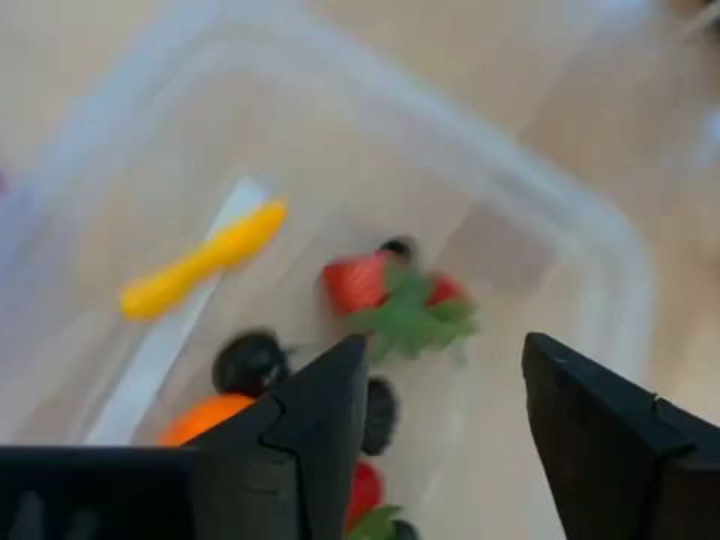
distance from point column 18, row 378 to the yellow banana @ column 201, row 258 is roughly 6.5 cm
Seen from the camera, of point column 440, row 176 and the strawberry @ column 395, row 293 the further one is point column 440, row 176.
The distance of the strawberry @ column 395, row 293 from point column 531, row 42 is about 17.7 cm.
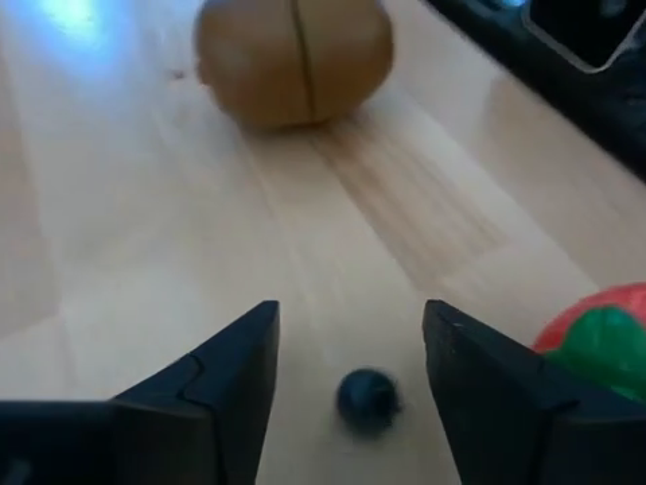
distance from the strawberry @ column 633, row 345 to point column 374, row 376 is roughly 5.4 cm
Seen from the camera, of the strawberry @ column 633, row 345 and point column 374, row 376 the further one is point column 374, row 376.
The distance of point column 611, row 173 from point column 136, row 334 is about 16.2 cm.
